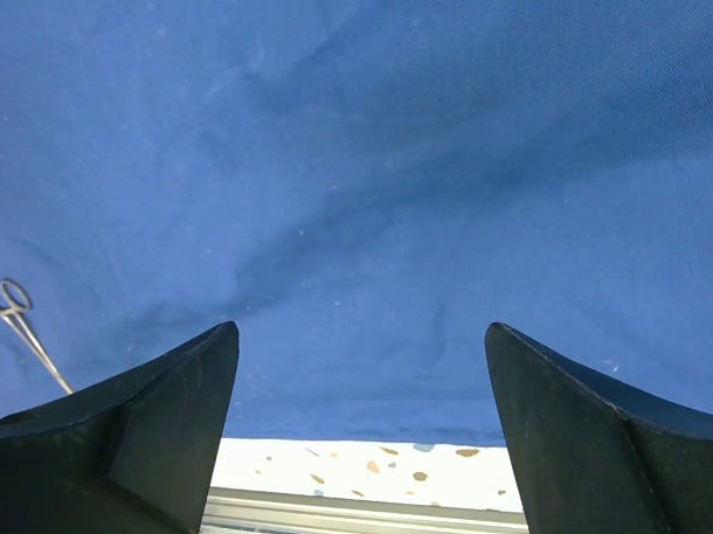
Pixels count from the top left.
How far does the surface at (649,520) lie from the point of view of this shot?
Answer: approximately 6.5 centimeters
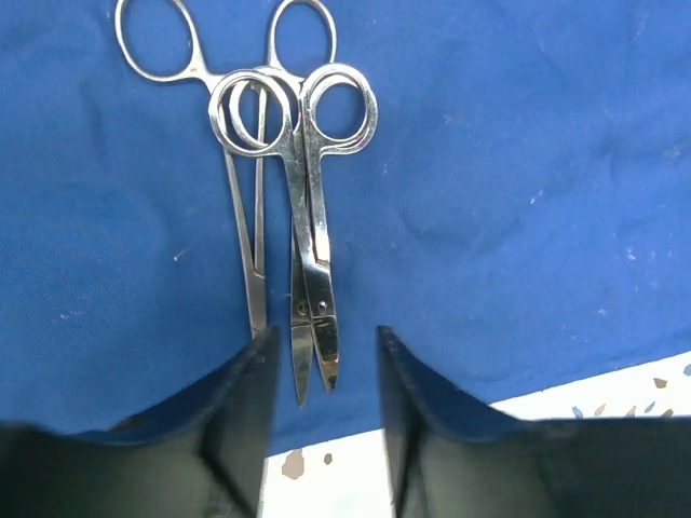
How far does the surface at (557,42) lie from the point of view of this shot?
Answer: approximately 16.8 centimeters
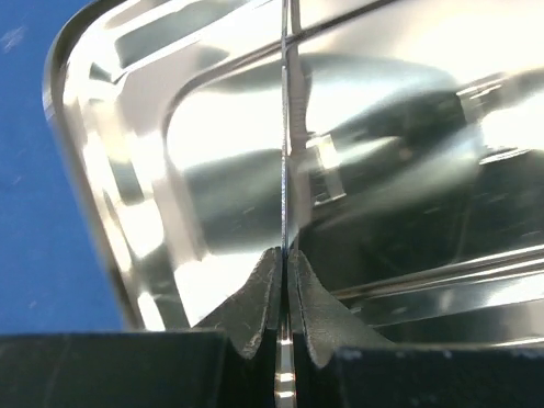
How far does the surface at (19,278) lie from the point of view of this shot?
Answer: approximately 20.5 centimeters
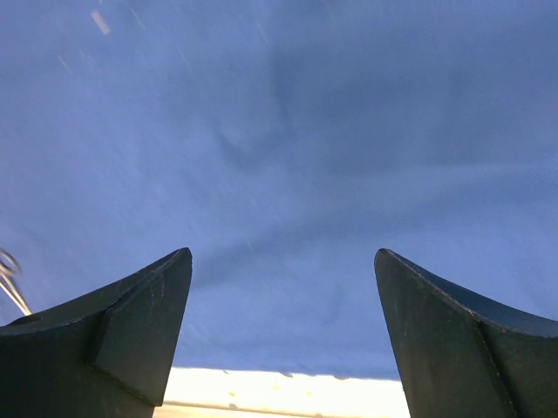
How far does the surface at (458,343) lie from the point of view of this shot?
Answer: approximately 7.8 centimeters
